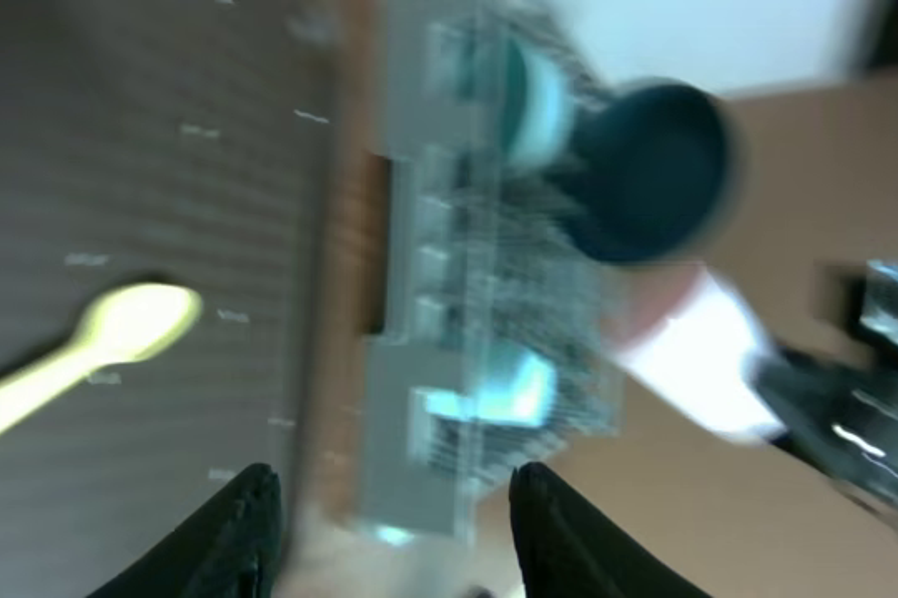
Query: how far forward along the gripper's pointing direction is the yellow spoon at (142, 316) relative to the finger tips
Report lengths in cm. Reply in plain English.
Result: Counting only the direction the gripper points, the yellow spoon at (142, 316) is ahead of the jaw tips by 17.2 cm.
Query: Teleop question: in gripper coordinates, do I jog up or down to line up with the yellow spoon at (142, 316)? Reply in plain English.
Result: In the end effector's frame, pointing straight at the yellow spoon at (142, 316) requires the gripper to move down.
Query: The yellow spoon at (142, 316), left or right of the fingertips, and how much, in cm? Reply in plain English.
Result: The sideways correction needed to align the end effector with the yellow spoon at (142, 316) is 12.7 cm left.
